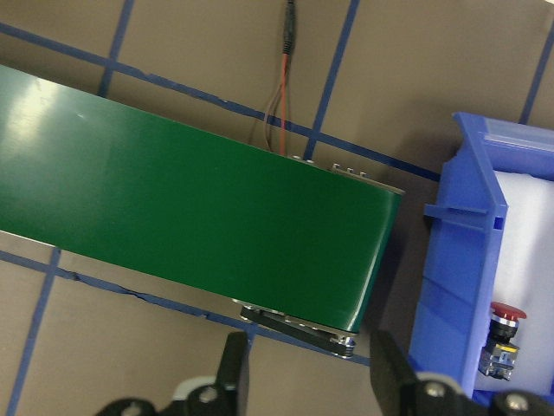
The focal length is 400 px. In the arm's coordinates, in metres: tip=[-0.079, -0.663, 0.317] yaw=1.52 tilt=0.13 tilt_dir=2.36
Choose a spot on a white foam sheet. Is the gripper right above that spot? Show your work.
White foam sheet: pixel (524, 281)
Spot straight below the gripper: (270, 263)
Offset right in the picture ≈ 0.296 m
Offset up in the picture ≈ -0.037 m
Picture right, in the arm's axes = (cos(yaw), sin(yaw)) = (cos(1.52), sin(1.52)) = (0.051, 0.999)
Picture up, in the arm's axes = (-sin(yaw), cos(yaw)) = (-0.999, 0.051)
Move = offset right × picture right + offset up × picture up = 0.296 × (0.051, 0.999) + (-0.037) × (-0.999, 0.051) = (0.052, 0.294) m
Goal = tip + move = (-0.079, -0.663) + (0.052, 0.294) = (-0.027, -0.369) m
Length of the move = √(0.052² + 0.294²) = 0.299 m
Lined up (within 0.02 m)? 0.299 ≥ 0.02, so no
